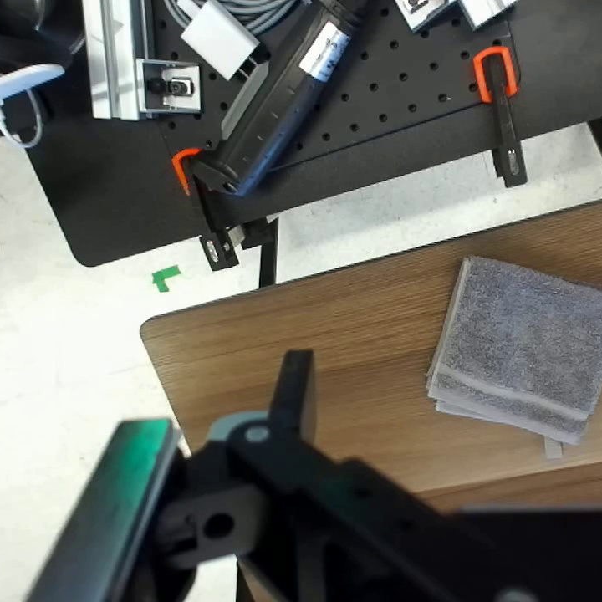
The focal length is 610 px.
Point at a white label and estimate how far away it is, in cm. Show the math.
Location: (318, 63)
Edge pixels: (311, 74), (340, 31)
Span in pixels = √((340 - 311)² + (74 - 31)²) = 52 px
Actual span ≈ 3.9 cm
Distance = focal length · actual span / span in pixels = 610 · 3.9 / 52 = 45.8 cm
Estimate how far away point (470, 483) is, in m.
0.733
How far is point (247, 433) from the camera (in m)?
0.116
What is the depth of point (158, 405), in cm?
164.4
